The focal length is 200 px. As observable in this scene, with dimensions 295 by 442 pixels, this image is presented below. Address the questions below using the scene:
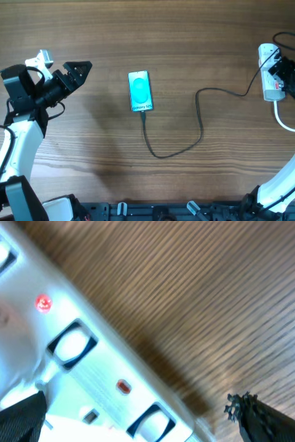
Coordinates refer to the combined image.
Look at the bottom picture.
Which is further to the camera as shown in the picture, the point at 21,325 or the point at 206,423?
the point at 206,423

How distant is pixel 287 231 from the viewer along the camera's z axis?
8.8 centimetres

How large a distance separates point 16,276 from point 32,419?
0.209 ft

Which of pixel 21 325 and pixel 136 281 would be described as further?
pixel 136 281

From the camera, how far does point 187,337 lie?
0.344 feet

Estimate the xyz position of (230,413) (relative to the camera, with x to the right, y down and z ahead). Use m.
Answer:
(0.045, 0.045, 0.110)

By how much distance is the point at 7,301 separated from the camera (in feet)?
0.29

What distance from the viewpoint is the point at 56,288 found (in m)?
0.09

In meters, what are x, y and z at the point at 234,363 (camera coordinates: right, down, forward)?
(0.045, 0.016, 0.104)

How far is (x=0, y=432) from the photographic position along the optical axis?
64 millimetres

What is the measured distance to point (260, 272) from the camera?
3.67 inches

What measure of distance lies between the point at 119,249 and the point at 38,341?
0.06 m

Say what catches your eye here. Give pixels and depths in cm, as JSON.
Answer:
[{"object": "socket", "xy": [88, 374], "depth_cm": 9.3}, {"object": "lit red light", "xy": [43, 302], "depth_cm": 9.0}]

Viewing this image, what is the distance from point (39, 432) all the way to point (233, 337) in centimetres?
10.3

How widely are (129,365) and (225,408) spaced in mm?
60

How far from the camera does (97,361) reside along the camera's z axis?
93 mm

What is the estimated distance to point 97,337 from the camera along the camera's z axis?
0.305ft
